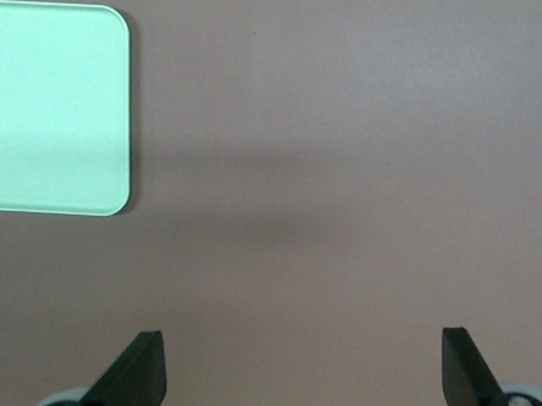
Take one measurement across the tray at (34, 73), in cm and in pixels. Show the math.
Real span: about 26.6 cm
Opposite edges: (35, 3), (35, 211)
Apparent span = 211 - 3 = 208 px
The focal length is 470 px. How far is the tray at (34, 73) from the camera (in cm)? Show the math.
Depth = focal length * real span / apparent span = 470 * 26.6 / 208 = 60.1 cm
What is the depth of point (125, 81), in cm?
59.2
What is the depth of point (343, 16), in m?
0.581
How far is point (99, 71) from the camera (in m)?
0.591
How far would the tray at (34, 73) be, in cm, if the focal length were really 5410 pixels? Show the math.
Depth = focal length * real span / apparent span = 5410 * 26.6 / 208 = 691.9 cm
